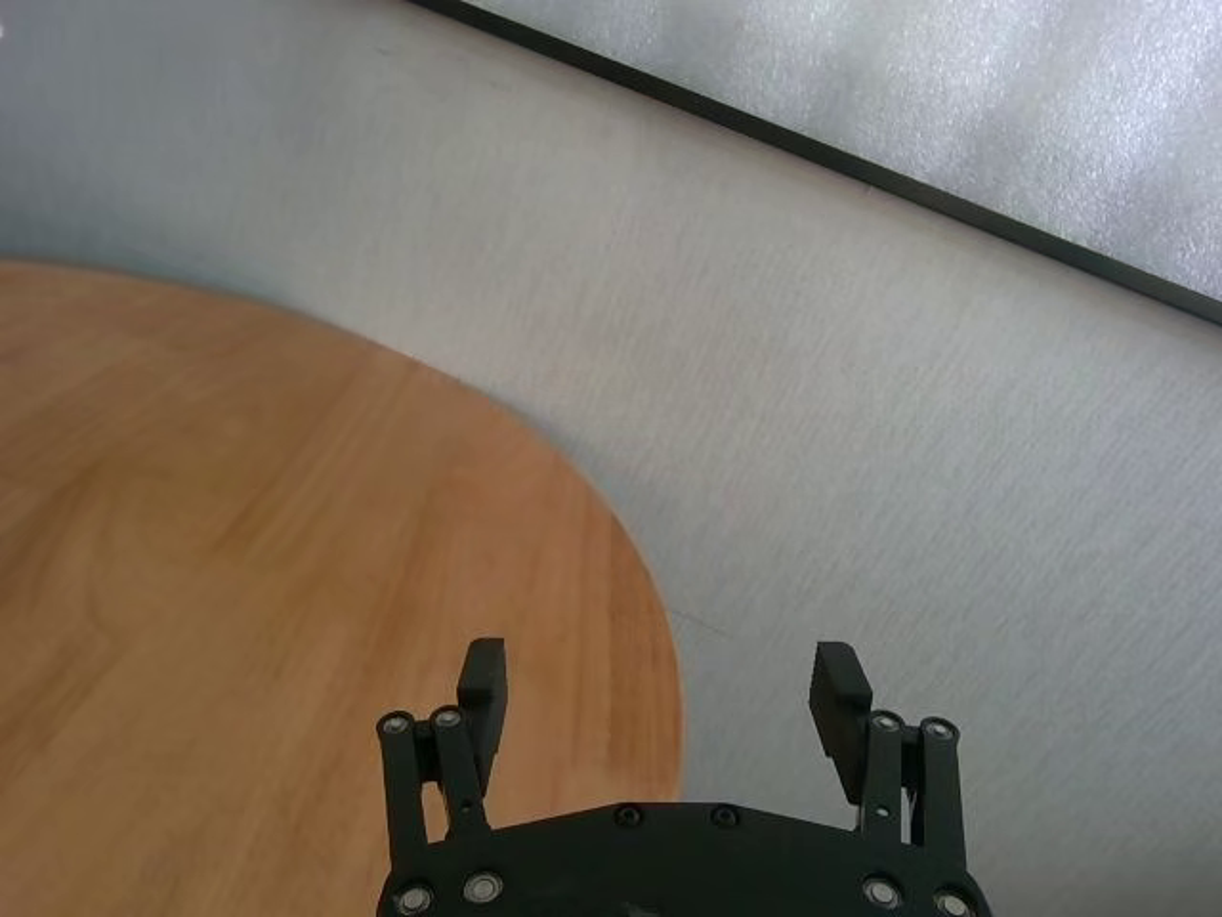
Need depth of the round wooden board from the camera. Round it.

36 cm, roughly.

